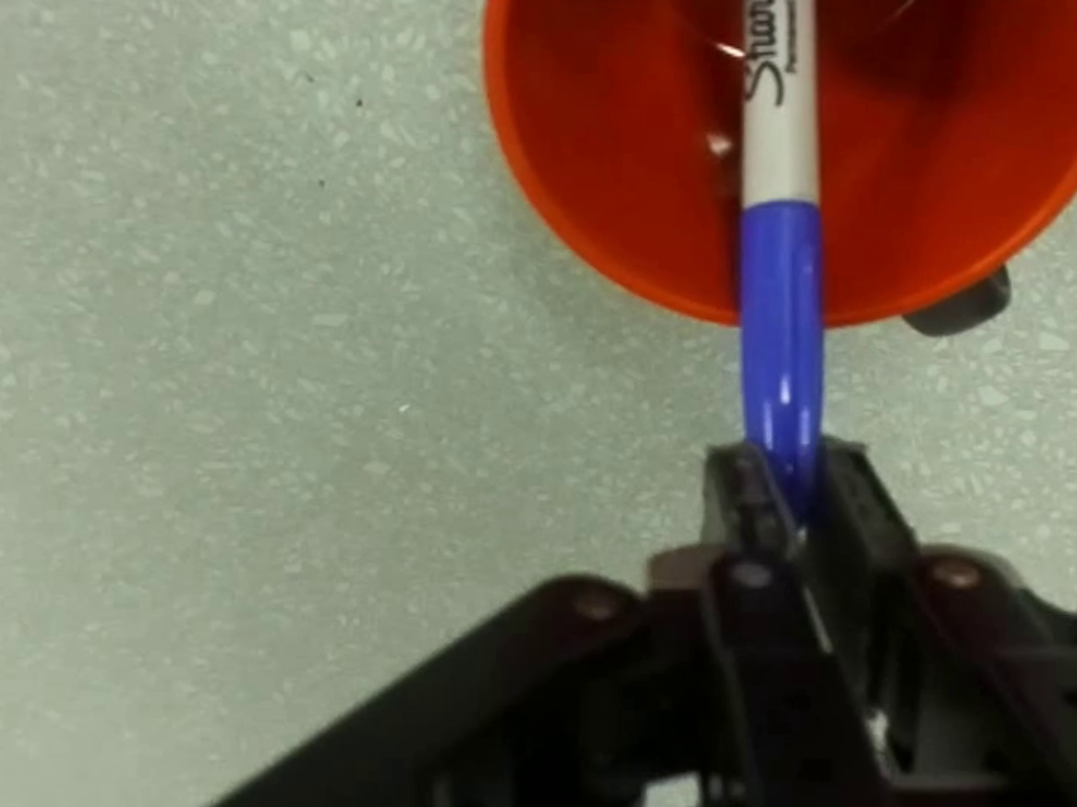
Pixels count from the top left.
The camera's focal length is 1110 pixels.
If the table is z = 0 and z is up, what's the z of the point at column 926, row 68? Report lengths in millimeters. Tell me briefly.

Relative to the table, the height of the point at column 926, row 68 is 27 mm.

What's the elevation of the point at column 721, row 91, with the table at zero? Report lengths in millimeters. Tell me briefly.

Measured up from the table, the point at column 721, row 91 is at 25 mm.

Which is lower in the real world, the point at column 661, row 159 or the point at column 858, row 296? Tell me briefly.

The one that's lower is the point at column 661, row 159.

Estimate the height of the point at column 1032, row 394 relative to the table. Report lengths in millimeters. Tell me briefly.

Measured up from the table, the point at column 1032, row 394 is at 0 mm.

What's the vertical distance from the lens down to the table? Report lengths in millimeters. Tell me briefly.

The lens's height over the table is 234 mm.

